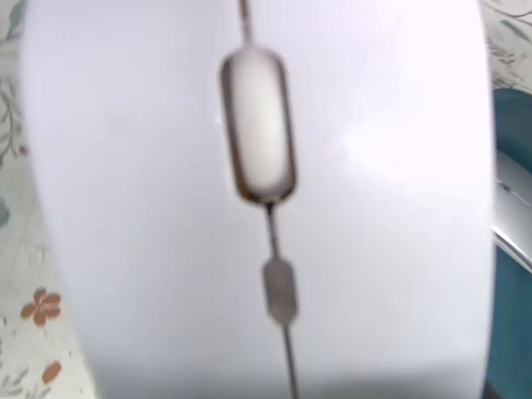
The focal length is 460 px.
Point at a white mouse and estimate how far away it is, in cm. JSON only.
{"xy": [343, 84], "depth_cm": 5.2}
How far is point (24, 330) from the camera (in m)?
0.22
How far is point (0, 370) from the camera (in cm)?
21.2
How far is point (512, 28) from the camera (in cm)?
39.9
